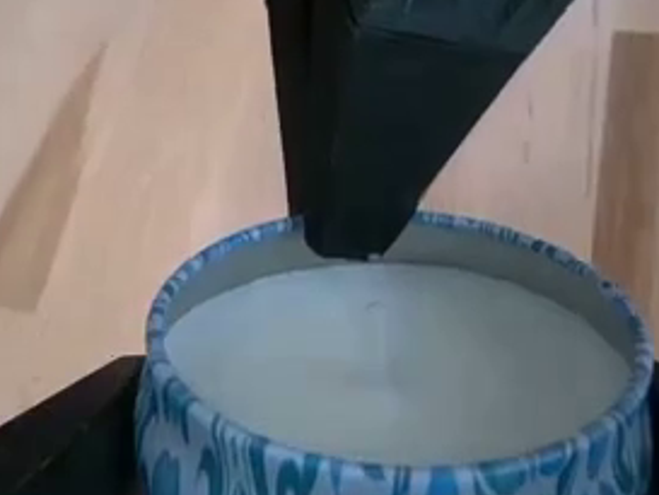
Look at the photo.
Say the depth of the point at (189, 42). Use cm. 29.9
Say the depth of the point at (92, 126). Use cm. 29.2
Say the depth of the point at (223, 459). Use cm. 8.0
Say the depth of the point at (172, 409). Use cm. 8.5
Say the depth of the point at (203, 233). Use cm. 26.8
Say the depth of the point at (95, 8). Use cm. 31.3
